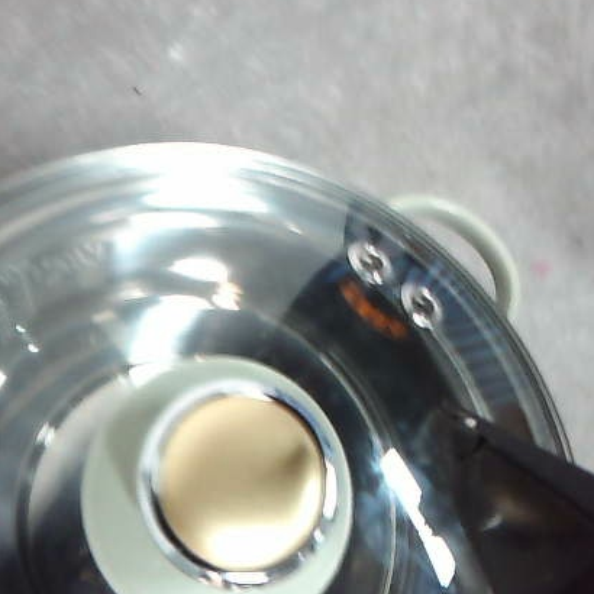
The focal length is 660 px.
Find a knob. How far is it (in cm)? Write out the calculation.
Pixel: (228, 490)
Edges: (187, 416), (296, 547)
Size in the image = sqrt((296 - 187)**2 + (547 - 416)**2) = 170 px
Real size ~ 3.8 cm
Depth = focal length * real size / size in the image = 660 * 3.8 / 170 = 14.8 cm
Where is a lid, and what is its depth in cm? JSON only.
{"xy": [34, 323], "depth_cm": 25.2}
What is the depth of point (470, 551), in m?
0.237
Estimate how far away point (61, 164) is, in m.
0.231
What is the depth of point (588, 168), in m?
0.447
